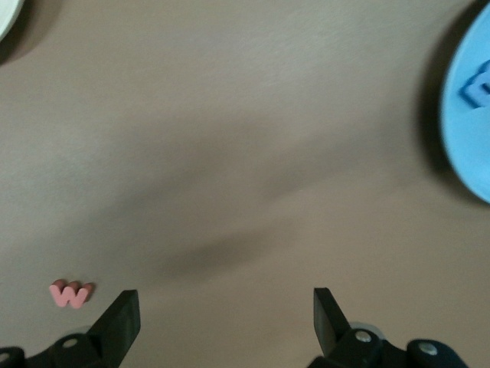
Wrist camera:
How far up or down in the gripper frame must the TCP shift to be aligned with the sky blue plate at [465, 106]? Use centimeters. 11.5 up
How far should the hand move laterally to line up with the sky blue plate at [465, 106]? Use centimeters. 19.4 right
How far does the TCP still need to travel forward to reach the level of the sky blue plate at [465, 106]? Use centimeters. 9.3
